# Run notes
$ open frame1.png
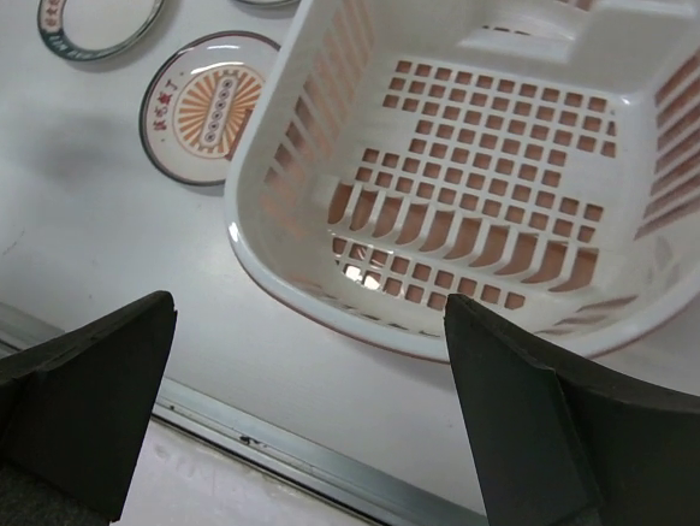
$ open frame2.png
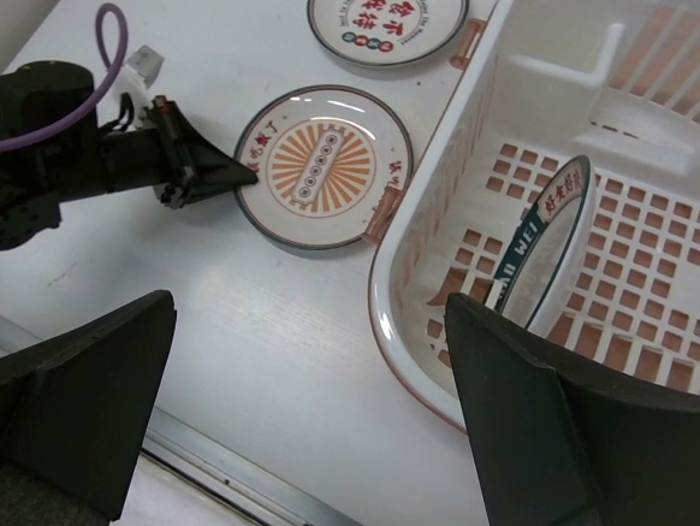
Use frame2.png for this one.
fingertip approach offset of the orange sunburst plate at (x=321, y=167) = 0.33 m
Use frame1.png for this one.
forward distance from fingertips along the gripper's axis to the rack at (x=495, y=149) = 0.29 m
